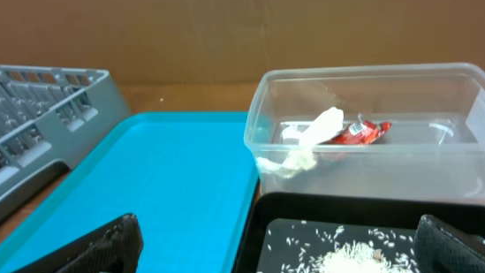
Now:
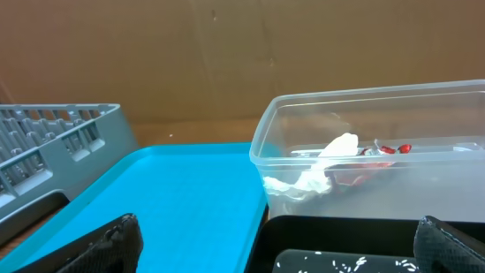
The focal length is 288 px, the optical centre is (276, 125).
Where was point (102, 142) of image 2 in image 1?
[95, 111]
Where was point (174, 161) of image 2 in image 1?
[168, 129]
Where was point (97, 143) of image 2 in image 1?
[90, 112]
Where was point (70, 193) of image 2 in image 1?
[70, 161]
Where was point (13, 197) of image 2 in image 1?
[17, 169]
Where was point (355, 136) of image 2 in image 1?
[341, 111]
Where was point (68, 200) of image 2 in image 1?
[69, 168]
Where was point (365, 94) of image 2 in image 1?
[352, 72]
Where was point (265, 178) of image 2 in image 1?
[258, 159]
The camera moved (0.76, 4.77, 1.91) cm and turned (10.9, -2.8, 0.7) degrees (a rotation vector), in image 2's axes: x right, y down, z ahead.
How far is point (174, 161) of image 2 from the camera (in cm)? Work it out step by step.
Same point in image 1: (168, 129)
Lens distortion: small
Corrected for the turn = (168, 129) rotated by (-10.9, 2.8, -0.7) degrees = (182, 185)
Shift in y = 185 − 161 = 24 px
Pixels from centre = 185 − 125 = 60 px
Depth = (focal length × move down − pixels from centre × move ahead) ÷ shift = (288 × 4.77 − 60 × 1.91) ÷ 24 = (1373.76 − 114.6) ÷ 24 = 1259.16 ÷ 24 = 52.5 cm
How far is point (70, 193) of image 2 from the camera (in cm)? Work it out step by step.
Same point in image 1: (70, 161)
Lens distortion: small
Corrected for the turn = (70, 161) rotated by (-10.9, 2.8, -0.7) degrees = (83, 219)
Shift in y = 219 − 193 = 26 px
Pixels from centre = 219 − 125 = 94 px
Depth = (focal length × move down − pixels from centre × move ahead) ÷ shift = (288 × 4.77 − 94 × 1.91) ÷ 26 = (1373.76 − 179.54) ÷ 26 = 1194.22 ÷ 26 = 45.9 cm
